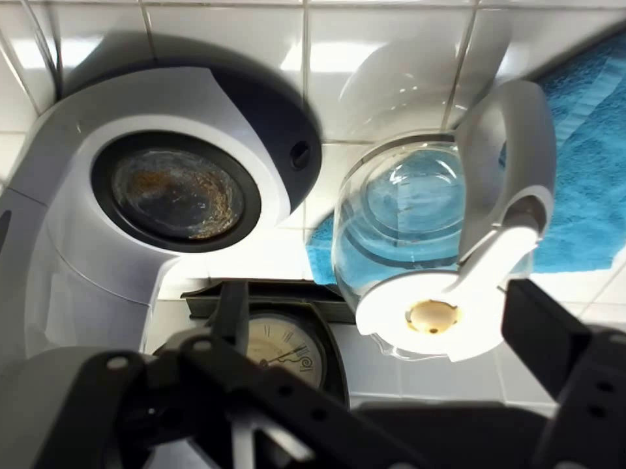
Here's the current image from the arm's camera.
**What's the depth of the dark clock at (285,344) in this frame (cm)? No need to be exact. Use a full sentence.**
The dark clock at (285,344) has a depth from the camera of 52 centimeters.

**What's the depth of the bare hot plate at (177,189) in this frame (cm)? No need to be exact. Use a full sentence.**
The bare hot plate at (177,189) has a depth from the camera of 38 centimeters.

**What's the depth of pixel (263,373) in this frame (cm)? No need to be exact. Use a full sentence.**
Pixel (263,373) has a depth from the camera of 10 centimeters.

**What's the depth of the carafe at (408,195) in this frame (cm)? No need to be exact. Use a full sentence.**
The carafe at (408,195) has a depth from the camera of 40 centimeters.

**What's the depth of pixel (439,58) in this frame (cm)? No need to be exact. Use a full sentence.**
Pixel (439,58) has a depth from the camera of 34 centimeters.

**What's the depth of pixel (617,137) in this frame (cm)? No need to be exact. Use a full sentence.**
Pixel (617,137) has a depth from the camera of 37 centimeters.

